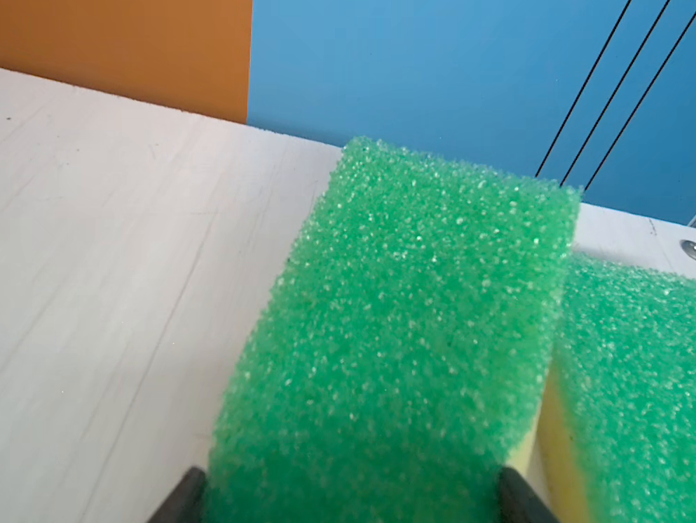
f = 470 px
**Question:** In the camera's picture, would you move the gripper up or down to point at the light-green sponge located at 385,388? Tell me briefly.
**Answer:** Shift up.

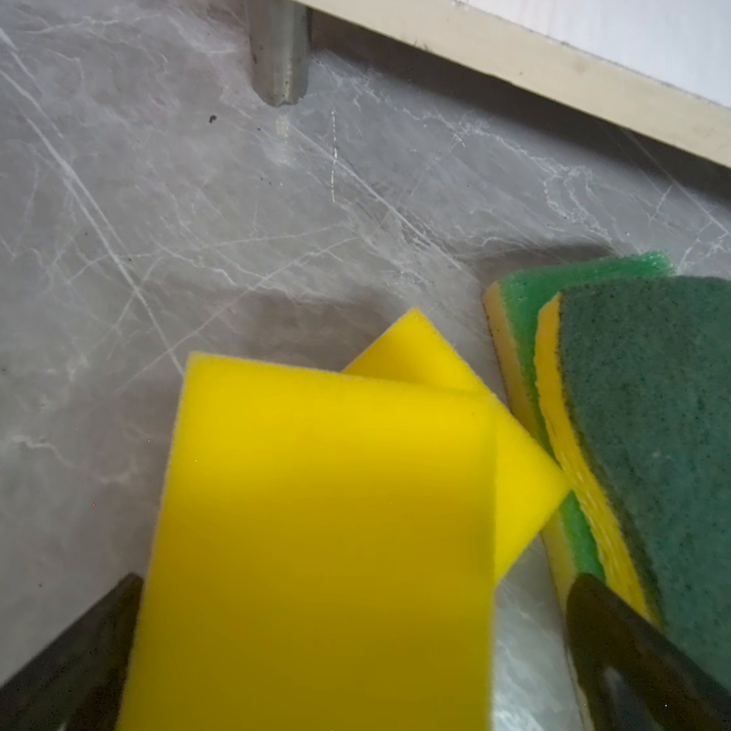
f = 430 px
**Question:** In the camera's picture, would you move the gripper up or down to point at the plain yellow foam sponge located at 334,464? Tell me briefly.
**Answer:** Shift up.

